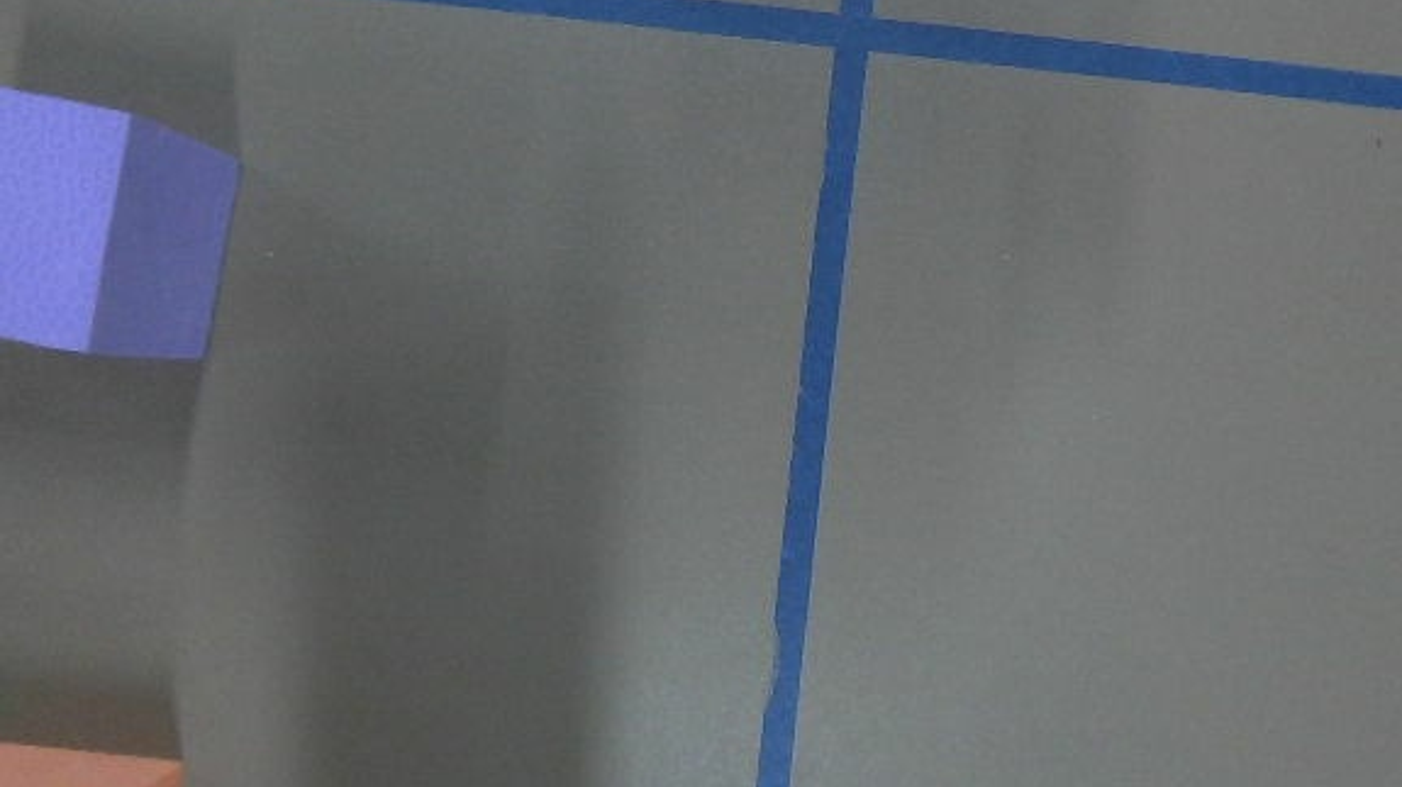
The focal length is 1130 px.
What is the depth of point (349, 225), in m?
0.34
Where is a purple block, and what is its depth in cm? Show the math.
Pixel: (115, 205)
Edge pixels: (80, 352), (123, 113)
Apparent size = sqrt((123 - 80)^2 + (352 - 113)^2) = 243 px
Real size ≈ 6.0 cm
Depth = focal length * real size / apparent size = 1130 * 6.0 / 243 = 27.9 cm
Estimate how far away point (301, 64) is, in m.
0.34
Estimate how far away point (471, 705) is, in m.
0.34
